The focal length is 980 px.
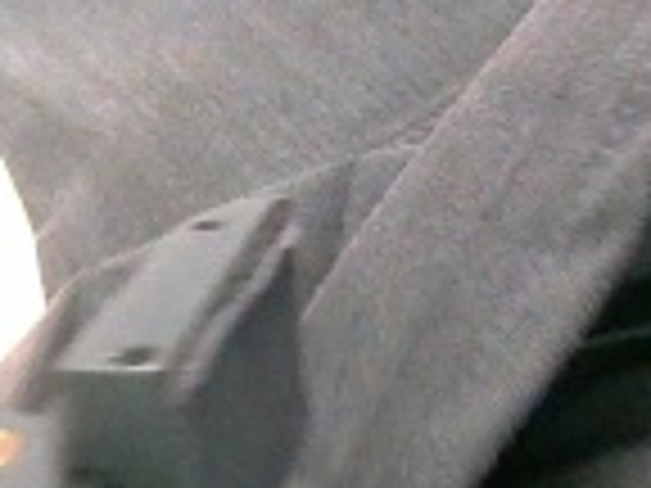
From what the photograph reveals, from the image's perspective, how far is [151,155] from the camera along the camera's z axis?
21.6 cm

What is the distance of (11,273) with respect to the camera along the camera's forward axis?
208 mm

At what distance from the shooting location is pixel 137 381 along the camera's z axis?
0.250 ft

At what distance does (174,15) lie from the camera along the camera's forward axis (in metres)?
0.236

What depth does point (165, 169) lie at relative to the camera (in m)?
0.213

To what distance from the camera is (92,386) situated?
7.7 centimetres

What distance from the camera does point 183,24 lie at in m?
0.234

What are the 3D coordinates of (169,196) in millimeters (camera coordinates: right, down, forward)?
(-30, -9, 209)

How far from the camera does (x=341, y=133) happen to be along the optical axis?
208mm

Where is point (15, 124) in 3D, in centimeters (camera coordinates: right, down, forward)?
(-6.5, -2.6, 22.9)

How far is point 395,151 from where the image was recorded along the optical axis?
200mm
